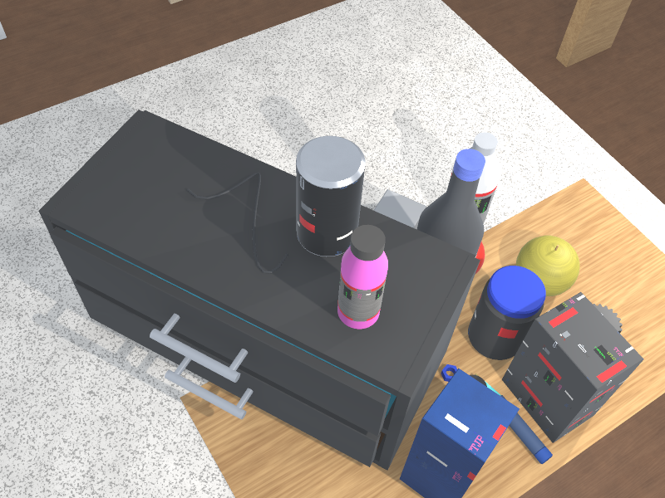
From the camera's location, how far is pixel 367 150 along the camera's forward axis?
3.775 feet

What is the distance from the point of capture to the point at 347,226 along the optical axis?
0.728 m

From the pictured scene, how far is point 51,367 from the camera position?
3.017ft

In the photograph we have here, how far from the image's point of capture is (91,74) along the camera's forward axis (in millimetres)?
2580

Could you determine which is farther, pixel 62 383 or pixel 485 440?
pixel 62 383

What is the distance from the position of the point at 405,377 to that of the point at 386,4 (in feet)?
2.924

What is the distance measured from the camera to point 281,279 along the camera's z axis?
0.749 m

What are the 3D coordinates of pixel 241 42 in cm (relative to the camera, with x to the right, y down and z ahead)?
(-16.2, -36.8, 128.6)

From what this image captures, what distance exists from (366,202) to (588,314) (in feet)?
1.304

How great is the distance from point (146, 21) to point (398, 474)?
234.6cm

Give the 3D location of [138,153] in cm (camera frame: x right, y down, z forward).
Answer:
(-22.6, -11.2, 84.0)

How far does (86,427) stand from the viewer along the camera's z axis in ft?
2.875

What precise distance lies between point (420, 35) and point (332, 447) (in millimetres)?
788

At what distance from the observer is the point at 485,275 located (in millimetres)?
1021

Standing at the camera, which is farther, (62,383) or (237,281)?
(62,383)

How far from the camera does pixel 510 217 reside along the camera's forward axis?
1082mm

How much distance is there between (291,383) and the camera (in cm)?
77.0

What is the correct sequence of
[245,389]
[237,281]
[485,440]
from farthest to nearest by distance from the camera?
[245,389] > [237,281] > [485,440]

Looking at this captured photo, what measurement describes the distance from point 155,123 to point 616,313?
648 millimetres

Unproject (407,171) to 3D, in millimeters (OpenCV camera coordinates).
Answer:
(118, -121, 1129)

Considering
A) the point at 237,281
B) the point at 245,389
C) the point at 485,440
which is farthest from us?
the point at 245,389

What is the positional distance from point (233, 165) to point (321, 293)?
0.199 meters

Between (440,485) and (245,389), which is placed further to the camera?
(245,389)
